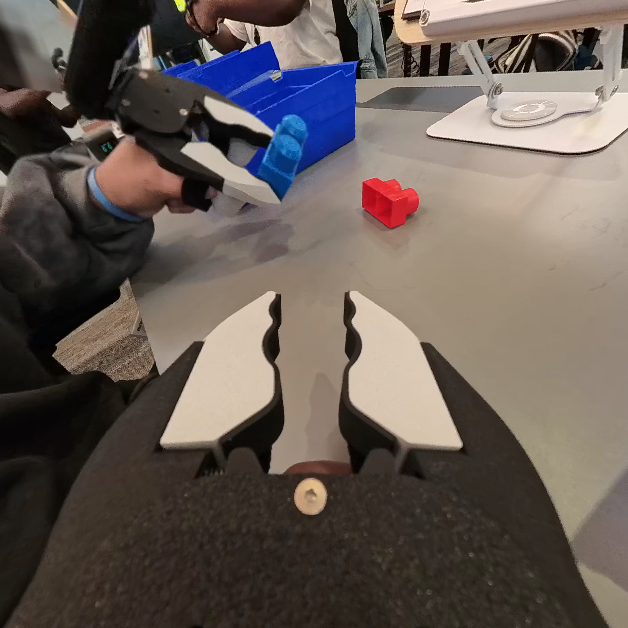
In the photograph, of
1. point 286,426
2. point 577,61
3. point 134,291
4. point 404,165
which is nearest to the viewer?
point 286,426

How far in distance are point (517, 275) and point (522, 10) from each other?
251 millimetres

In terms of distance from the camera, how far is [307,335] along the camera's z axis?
23.0 cm

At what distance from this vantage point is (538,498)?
53 millimetres

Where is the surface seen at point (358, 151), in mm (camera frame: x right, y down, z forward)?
(76, -274, 445)

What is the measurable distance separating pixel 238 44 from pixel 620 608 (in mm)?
1897

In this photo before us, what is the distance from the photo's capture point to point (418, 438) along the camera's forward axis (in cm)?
6.3

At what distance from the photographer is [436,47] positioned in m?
2.762

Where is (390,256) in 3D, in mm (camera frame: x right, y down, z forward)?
(78, -58, 267)

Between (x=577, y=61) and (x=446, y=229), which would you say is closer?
(x=446, y=229)

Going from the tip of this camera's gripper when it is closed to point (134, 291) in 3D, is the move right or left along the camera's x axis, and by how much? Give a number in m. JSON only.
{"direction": "left", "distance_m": 0.232}

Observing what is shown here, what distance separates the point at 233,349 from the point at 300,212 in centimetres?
31.7

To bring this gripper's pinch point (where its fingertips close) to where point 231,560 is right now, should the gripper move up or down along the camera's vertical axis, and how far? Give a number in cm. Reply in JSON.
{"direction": "down", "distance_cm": 4.9}

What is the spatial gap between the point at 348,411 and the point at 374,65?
5.234ft

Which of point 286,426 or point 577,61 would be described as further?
point 577,61

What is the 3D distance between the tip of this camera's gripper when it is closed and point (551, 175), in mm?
324

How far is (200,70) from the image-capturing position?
73.5 centimetres

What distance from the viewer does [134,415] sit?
0.068 m

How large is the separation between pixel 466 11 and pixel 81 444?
58.0 cm

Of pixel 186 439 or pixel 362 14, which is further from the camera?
pixel 362 14

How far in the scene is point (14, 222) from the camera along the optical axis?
0.259 metres

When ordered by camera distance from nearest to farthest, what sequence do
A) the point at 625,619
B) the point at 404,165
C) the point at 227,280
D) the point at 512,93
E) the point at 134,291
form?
the point at 625,619 < the point at 227,280 < the point at 134,291 < the point at 404,165 < the point at 512,93

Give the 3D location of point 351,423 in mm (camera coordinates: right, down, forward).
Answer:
(10, 30, 72)

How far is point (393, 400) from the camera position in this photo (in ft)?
0.238

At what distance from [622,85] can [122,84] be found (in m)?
0.621

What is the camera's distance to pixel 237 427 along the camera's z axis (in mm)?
65

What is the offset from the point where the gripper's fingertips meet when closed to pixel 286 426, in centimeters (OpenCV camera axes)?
(-1.9, 8.8, 4.1)
